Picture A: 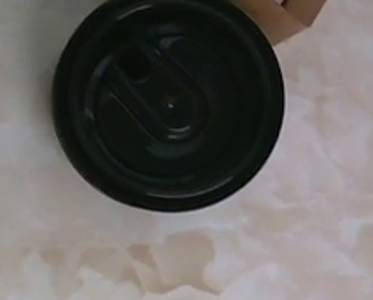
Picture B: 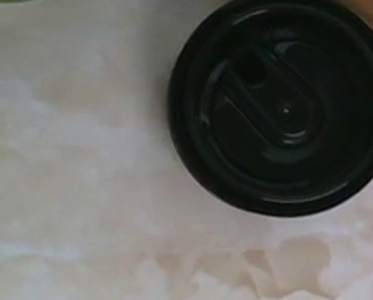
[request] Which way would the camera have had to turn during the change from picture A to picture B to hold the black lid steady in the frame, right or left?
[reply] right
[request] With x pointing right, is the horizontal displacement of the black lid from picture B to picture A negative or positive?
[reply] negative
